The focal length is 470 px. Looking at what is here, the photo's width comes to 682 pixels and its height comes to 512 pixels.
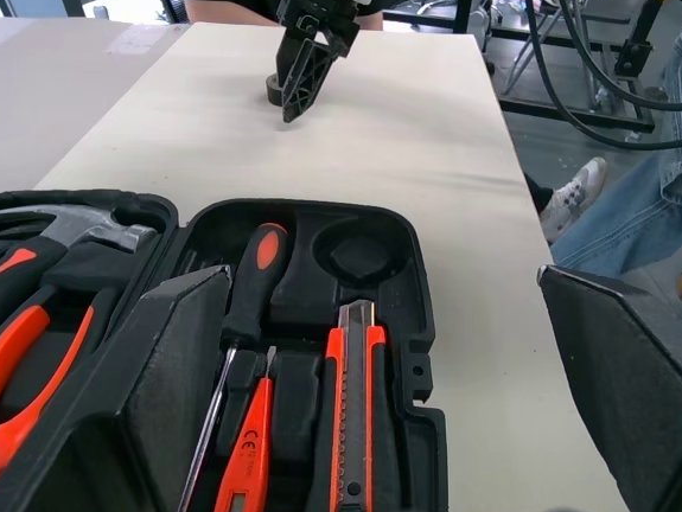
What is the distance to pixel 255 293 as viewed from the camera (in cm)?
25.0

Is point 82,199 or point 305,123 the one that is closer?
point 82,199

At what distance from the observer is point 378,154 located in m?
0.398

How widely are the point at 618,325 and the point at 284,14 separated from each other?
38.3 centimetres

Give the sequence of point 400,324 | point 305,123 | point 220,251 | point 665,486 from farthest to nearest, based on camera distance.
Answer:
point 305,123, point 220,251, point 400,324, point 665,486

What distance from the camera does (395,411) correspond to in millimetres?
202

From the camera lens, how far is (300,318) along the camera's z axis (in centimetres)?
24.5

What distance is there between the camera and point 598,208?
1060mm

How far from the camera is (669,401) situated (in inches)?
2.45

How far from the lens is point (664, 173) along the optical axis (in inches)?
34.56

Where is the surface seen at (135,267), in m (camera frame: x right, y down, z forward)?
(-0.114, 0.006, 0.262)

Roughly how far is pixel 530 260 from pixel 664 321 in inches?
9.87

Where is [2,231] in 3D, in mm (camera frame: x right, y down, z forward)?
(-214, -15, 297)

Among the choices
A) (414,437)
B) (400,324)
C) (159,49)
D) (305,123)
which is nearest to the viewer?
(414,437)

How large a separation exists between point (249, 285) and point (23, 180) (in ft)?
0.759

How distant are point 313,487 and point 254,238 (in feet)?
0.484

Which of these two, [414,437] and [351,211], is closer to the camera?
[414,437]

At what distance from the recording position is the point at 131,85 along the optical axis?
0.488 m

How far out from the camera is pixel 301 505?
0.182 m

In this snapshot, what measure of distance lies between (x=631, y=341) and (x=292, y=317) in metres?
0.190

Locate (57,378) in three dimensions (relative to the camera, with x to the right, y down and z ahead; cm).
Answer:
(-12.6, 5.5, 20.8)

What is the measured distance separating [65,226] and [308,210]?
0.494 ft

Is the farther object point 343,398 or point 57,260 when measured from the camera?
point 57,260
